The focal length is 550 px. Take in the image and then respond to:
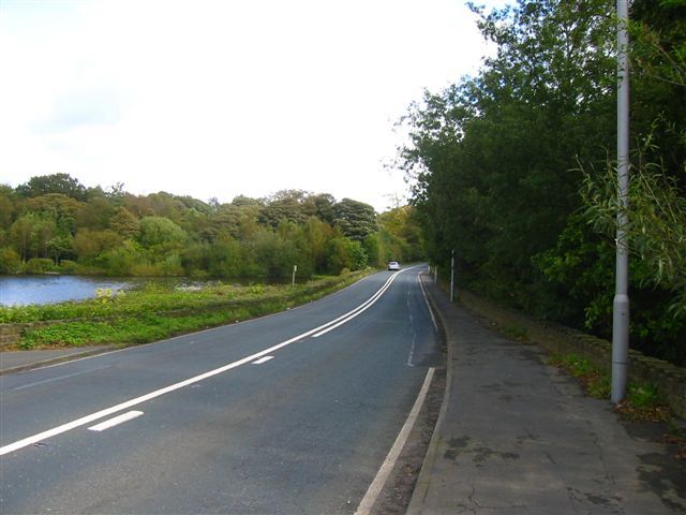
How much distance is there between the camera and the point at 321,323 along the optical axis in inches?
888

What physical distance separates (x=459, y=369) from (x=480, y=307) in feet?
48.5

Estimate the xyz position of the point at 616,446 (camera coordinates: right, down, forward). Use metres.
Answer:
(2.76, 1.91, 5.51)

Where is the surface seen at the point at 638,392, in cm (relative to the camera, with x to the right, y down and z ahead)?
(376, 171, 695)

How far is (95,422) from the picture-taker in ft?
22.5

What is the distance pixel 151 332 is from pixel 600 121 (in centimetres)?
1357

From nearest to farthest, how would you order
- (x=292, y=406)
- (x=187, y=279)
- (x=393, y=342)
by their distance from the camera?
1. (x=292, y=406)
2. (x=393, y=342)
3. (x=187, y=279)

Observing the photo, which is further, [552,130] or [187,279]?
[187,279]

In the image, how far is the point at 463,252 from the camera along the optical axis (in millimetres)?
24609

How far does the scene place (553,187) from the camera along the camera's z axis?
10.6 meters

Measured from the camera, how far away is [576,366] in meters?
9.65

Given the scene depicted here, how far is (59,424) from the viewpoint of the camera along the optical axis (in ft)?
22.2

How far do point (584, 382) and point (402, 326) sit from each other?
13.1 m

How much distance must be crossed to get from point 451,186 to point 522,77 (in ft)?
27.0

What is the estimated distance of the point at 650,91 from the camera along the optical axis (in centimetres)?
770

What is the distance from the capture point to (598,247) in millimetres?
8930

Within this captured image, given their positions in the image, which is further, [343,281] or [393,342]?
[343,281]

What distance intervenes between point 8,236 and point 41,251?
463 cm

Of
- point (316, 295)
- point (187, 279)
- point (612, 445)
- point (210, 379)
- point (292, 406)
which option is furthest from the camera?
point (187, 279)

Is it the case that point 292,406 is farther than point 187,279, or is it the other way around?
point 187,279

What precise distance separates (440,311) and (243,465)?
22250 millimetres

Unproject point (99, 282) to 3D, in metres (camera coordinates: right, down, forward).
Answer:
(-25.70, 2.66, 57.62)

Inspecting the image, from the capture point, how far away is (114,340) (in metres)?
15.3
